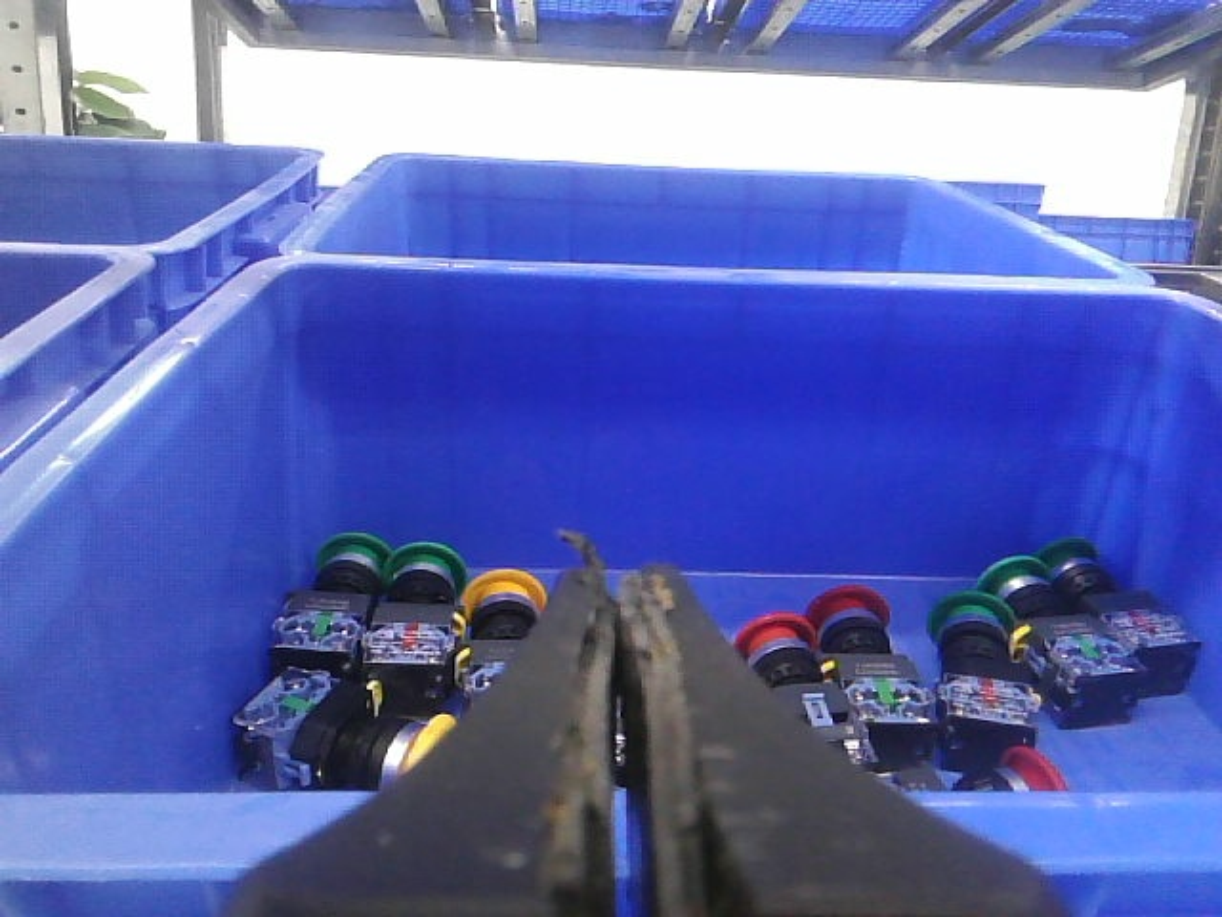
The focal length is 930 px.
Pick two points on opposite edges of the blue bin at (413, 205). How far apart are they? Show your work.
Real span ≈ 41.4 cm
Edges: (325, 202), (1038, 231)
Span in pixels = sqrt((1038 - 325)^2 + (231 - 202)^2) = 714 px
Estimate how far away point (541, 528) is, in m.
0.465
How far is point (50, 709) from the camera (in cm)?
22.1
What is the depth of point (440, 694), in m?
0.375
